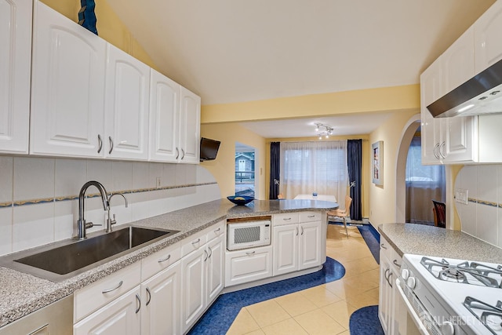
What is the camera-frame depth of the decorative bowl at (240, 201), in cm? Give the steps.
Edge pixels: (227, 198), (254, 198)
Physical size across the view ≈ 35.2 cm
Size in pixels = 254 - 227 = 27 px
Focal length ≈ 230 px
Distance = focal length * physical size / size in pixels = 230 * 35.2 / 27 = 299.9 cm
